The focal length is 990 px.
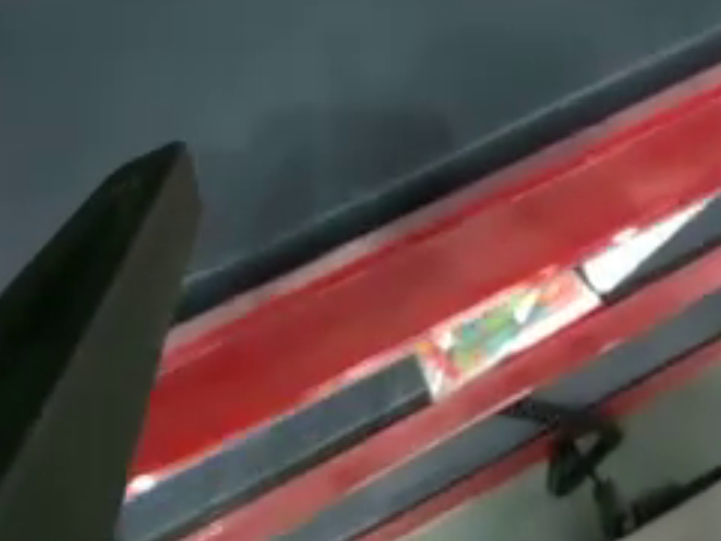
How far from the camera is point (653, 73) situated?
0.234m

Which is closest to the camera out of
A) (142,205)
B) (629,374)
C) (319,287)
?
(142,205)

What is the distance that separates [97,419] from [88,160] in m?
0.149

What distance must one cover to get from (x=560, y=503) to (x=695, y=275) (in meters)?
0.523

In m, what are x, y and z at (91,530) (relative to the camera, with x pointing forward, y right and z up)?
(0.097, -0.024, -0.024)

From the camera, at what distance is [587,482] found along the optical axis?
3.633 ft

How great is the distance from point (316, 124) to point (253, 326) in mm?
49

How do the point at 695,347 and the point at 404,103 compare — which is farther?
the point at 695,347

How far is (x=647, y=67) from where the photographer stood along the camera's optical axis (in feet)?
0.769

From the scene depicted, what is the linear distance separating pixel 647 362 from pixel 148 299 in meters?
1.004

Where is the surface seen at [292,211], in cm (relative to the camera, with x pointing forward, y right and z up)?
(22.9, -1.5, 1.3)

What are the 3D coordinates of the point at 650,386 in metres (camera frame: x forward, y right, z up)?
(1.083, 0.329, -0.133)

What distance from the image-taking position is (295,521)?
64.5 cm

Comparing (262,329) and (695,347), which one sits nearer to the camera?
(262,329)

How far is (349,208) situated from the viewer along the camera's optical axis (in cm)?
22.9

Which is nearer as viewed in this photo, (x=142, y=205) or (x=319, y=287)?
(x=142, y=205)

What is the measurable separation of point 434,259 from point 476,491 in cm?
85.1

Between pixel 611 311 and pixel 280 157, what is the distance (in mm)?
454

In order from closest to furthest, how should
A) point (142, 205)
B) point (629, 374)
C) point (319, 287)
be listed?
1. point (142, 205)
2. point (319, 287)
3. point (629, 374)

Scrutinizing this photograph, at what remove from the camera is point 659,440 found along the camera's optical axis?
1136 millimetres

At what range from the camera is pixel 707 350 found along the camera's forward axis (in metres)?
1.080

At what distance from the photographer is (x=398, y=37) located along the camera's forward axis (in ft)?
0.789

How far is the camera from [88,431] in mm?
95
